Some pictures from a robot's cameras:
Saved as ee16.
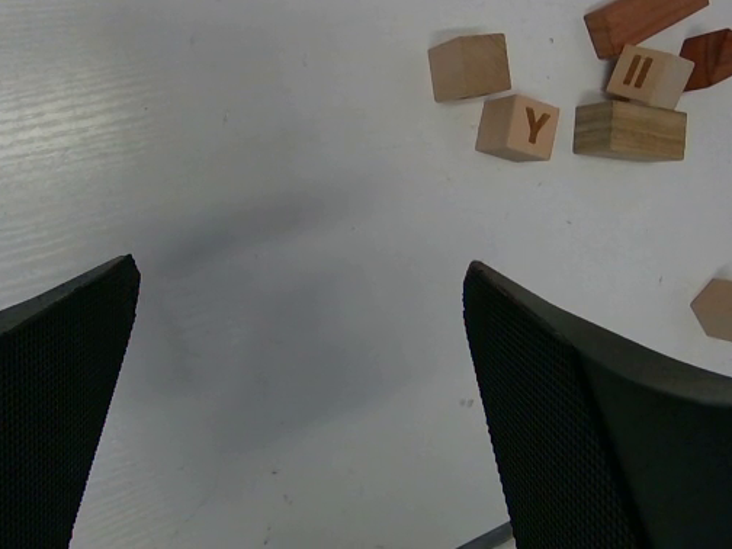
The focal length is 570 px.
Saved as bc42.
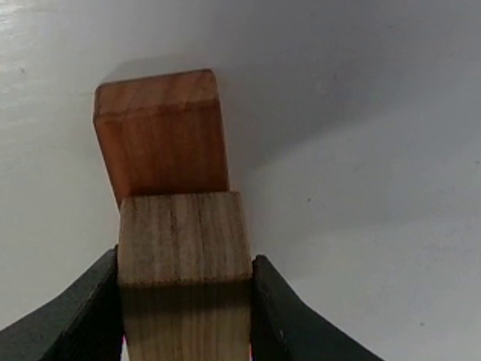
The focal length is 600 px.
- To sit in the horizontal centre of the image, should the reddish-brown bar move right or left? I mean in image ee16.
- Left
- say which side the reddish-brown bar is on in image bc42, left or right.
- Left
